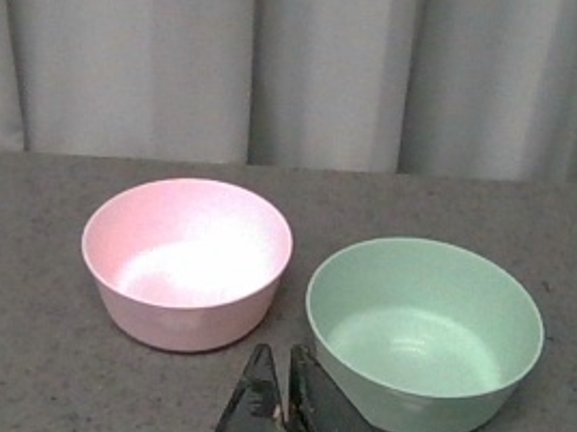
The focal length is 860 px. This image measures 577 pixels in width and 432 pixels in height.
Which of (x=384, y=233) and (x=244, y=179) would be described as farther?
(x=244, y=179)

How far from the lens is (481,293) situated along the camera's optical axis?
489 millimetres

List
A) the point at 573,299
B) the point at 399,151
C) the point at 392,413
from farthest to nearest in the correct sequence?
the point at 399,151 > the point at 573,299 > the point at 392,413

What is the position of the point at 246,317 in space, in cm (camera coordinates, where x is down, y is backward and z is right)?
(5.4, -46.6, -2.3)

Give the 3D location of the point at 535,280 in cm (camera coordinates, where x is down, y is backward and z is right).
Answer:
(3.9, -55.5, 15.1)

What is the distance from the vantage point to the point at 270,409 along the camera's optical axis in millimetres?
87

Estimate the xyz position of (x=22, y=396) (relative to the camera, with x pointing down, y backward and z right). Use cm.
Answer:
(9.5, -44.1, -13.9)

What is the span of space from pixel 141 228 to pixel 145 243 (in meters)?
0.010

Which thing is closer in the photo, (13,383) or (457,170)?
(13,383)

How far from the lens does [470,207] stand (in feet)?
2.041

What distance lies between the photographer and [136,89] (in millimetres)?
609

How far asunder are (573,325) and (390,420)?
0.156 metres

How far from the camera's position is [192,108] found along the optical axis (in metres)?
0.616

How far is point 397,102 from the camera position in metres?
0.627

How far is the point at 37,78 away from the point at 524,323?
37.9 centimetres

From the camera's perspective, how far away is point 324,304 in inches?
18.69

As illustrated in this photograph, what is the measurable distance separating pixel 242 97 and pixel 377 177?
0.117 metres

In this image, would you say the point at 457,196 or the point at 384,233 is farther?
the point at 457,196

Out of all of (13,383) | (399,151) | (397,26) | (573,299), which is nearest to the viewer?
(13,383)

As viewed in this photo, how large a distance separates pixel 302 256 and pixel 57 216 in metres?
0.169

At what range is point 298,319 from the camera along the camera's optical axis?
505mm

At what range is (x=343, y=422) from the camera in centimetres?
8.7

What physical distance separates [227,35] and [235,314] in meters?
0.222
